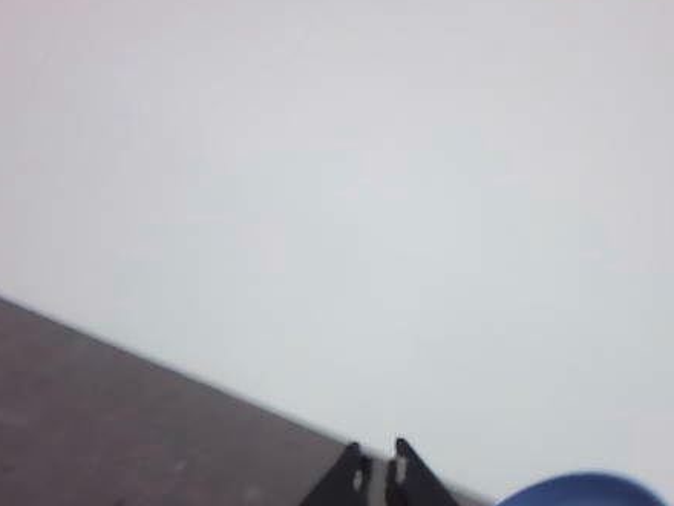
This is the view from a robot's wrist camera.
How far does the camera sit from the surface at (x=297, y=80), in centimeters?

About 72.7 cm.

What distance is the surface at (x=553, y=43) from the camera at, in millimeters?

I'd estimate 702 mm.

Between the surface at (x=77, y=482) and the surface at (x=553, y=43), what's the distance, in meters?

0.583 m or so.

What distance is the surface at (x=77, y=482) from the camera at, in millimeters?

The depth is 496 mm.

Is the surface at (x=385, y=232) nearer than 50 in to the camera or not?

Yes.

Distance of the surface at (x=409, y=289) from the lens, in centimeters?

Estimated at 74.8 cm.

